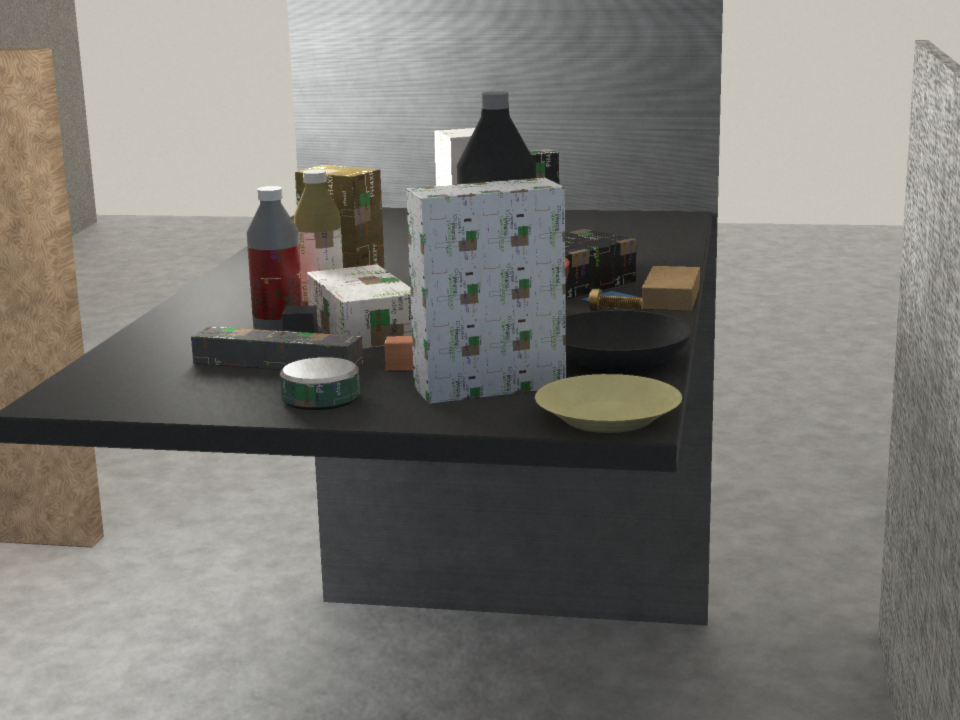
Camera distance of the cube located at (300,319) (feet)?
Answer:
Its depth is about 6 feet.
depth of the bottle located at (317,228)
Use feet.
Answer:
Approximately 6 feet.
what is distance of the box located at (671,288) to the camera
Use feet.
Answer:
I'd say 6 feet.
